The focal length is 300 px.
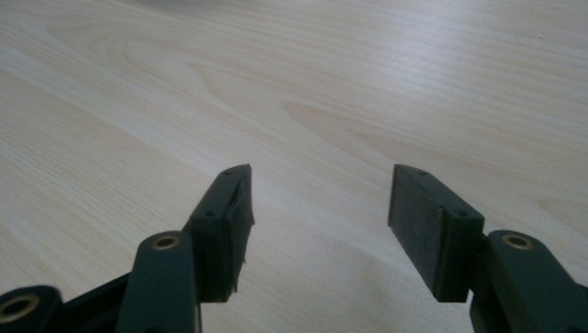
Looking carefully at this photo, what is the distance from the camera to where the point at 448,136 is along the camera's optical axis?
0.169 m

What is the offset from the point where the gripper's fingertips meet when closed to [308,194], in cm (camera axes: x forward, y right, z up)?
(4.7, -0.1, -0.9)

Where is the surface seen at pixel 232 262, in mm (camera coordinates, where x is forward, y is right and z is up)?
(73, -15, -23)

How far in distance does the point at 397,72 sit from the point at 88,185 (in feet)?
0.671

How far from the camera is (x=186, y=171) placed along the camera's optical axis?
0.176 metres

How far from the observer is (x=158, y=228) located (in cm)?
16.0

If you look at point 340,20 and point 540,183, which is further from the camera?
point 340,20

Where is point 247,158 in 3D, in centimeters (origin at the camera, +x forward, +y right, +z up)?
(17.6, -2.7, 0.4)

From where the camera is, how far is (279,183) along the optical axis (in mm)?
165

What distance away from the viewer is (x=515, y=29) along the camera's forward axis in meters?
0.205

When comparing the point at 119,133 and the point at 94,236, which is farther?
the point at 119,133

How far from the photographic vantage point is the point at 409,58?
0.202 m

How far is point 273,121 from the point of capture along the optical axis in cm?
18.8

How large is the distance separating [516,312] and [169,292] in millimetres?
61

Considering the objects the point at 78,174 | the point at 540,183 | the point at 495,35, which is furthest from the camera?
the point at 495,35

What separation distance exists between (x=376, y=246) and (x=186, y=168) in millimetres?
114

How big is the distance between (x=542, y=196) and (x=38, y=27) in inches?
15.98

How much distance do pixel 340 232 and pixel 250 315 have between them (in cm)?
5.6

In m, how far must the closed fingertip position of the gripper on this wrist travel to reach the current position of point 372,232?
0.052

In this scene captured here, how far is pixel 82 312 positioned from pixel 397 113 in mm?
171

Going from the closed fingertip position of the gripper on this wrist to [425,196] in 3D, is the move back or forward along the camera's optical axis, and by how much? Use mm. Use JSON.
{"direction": "back", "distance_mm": 32}

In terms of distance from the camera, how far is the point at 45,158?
193mm

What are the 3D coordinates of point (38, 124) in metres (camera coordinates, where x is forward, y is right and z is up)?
(0.210, -0.179, 0.030)

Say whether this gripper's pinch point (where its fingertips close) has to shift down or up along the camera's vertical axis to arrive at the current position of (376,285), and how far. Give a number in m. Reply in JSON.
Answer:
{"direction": "down", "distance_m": 0.046}

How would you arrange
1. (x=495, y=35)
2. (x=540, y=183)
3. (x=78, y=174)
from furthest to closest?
(x=495, y=35) > (x=78, y=174) > (x=540, y=183)

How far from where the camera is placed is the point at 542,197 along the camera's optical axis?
0.146 metres

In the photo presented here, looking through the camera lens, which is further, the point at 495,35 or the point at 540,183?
the point at 495,35
